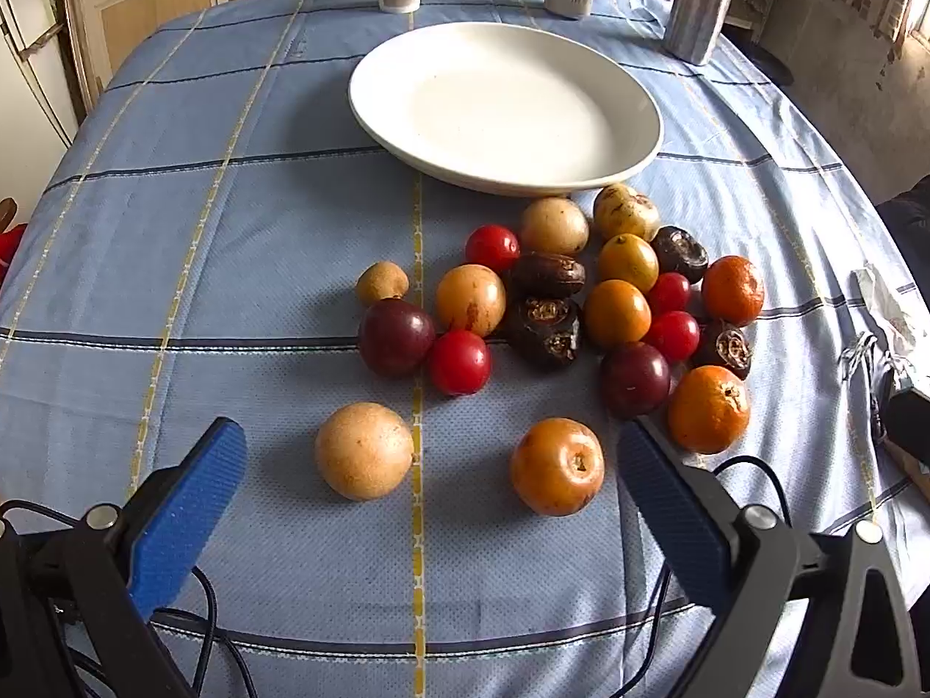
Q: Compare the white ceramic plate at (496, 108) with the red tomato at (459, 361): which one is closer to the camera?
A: The red tomato.
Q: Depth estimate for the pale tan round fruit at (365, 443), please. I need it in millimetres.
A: Around 186 millimetres.
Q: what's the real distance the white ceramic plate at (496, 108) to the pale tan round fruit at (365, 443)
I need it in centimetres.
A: Around 29.3 centimetres.
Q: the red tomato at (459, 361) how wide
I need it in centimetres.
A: Around 3.0 centimetres.
